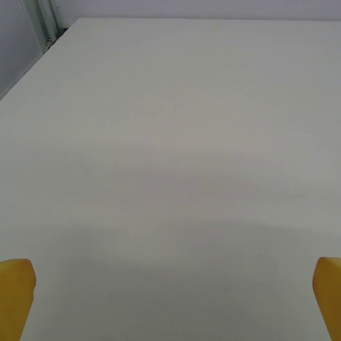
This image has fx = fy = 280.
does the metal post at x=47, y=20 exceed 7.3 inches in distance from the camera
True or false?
True.

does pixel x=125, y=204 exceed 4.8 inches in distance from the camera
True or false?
True.

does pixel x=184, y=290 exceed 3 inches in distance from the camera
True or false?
True.

